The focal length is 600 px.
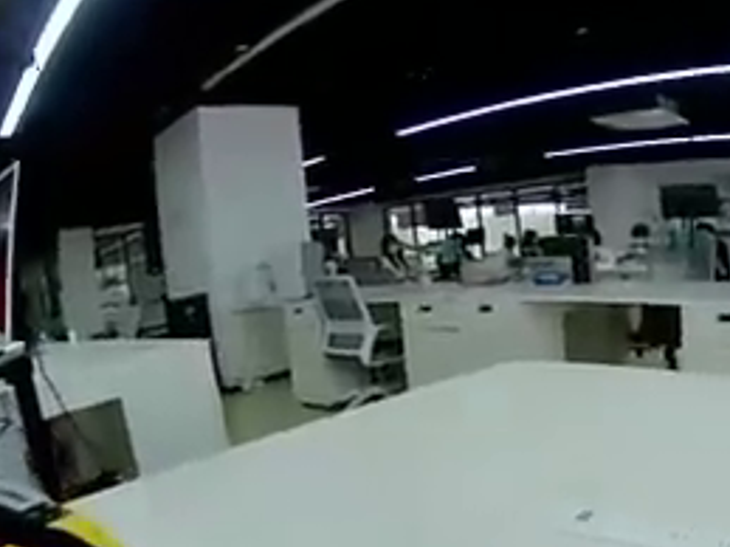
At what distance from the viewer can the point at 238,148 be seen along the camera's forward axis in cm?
498.3

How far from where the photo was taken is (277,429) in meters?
3.497

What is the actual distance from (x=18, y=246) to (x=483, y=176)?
509.4 cm

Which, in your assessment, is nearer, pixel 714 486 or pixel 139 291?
pixel 714 486

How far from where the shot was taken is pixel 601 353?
9.822ft

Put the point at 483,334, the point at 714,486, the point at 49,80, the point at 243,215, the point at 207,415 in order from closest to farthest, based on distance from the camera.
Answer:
the point at 714,486 < the point at 207,415 < the point at 483,334 < the point at 49,80 < the point at 243,215

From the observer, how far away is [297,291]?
484.8 centimetres

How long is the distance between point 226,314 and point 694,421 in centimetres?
442.3

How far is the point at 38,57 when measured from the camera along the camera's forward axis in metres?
3.158

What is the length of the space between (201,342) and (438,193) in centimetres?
373.0

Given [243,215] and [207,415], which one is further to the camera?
[243,215]

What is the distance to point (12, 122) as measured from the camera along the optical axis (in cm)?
410.2

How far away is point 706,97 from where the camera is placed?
16.096ft

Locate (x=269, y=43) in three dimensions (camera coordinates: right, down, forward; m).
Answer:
(-0.705, -1.711, 4.114)

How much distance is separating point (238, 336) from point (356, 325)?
158.2cm

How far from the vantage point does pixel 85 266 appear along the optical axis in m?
5.633

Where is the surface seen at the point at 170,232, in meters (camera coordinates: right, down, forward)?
(-1.751, -0.434, 5.244)

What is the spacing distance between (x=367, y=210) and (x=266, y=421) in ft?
8.234

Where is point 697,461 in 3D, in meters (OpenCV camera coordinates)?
(0.330, 0.171, 0.503)

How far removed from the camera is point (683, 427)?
0.613 meters

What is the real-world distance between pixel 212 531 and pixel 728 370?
2.135m

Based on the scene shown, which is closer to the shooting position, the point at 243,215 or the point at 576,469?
the point at 576,469

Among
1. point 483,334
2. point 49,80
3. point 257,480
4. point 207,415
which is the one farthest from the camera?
point 49,80
